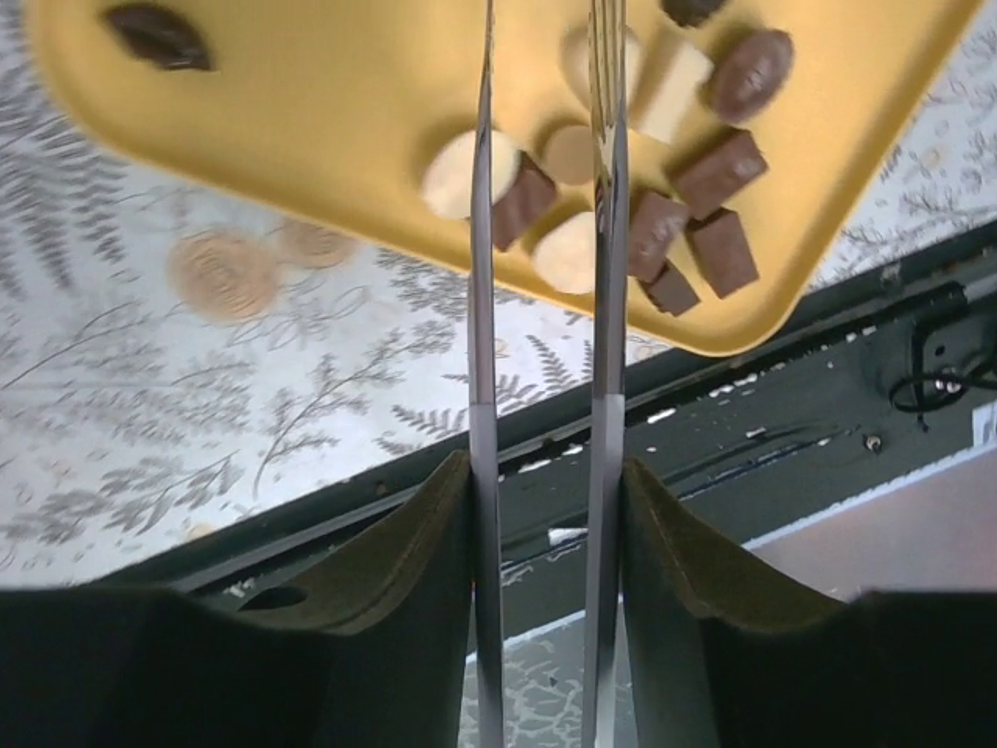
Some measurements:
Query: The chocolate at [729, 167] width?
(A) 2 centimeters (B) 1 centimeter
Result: A
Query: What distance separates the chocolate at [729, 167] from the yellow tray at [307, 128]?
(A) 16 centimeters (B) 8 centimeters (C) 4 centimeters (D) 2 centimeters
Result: A
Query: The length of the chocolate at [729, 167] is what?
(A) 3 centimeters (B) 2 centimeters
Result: A
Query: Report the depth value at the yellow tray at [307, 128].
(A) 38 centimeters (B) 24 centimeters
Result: B
